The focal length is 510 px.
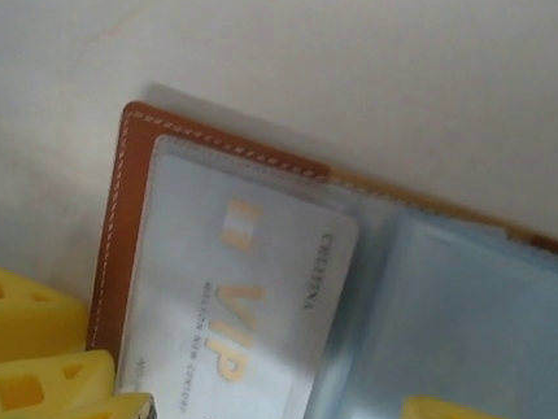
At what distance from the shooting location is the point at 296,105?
120 mm

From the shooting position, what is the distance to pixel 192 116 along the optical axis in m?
0.13

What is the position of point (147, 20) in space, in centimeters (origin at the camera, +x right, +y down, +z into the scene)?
(-3.4, -4.9, 13.5)

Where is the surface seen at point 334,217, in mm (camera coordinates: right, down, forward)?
(12, 2, 111)

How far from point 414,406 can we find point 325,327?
0.105ft

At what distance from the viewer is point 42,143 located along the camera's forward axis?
0.16 metres

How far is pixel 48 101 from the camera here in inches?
6.05

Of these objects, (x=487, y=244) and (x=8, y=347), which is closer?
(x=487, y=244)

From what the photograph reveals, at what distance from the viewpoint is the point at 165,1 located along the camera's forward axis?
0.13m

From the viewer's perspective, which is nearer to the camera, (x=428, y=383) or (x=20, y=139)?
(x=428, y=383)

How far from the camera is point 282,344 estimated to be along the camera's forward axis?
11.9 centimetres

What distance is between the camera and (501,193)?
0.339 ft

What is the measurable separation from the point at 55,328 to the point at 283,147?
8.7 cm

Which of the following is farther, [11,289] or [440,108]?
[11,289]

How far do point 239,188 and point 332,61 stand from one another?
0.04m

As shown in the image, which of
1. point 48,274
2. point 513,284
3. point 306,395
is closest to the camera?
point 513,284

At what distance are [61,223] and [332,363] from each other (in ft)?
0.31

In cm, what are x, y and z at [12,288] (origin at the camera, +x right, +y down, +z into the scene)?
(-7.9, 2.3, 14.8)

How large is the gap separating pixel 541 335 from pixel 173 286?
8.5 cm

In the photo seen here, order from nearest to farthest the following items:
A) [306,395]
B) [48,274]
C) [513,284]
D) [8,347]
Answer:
[513,284] → [306,395] → [8,347] → [48,274]

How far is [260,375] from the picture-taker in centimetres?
12.3

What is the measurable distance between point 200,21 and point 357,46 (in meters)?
0.04

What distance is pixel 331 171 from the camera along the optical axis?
0.387ft
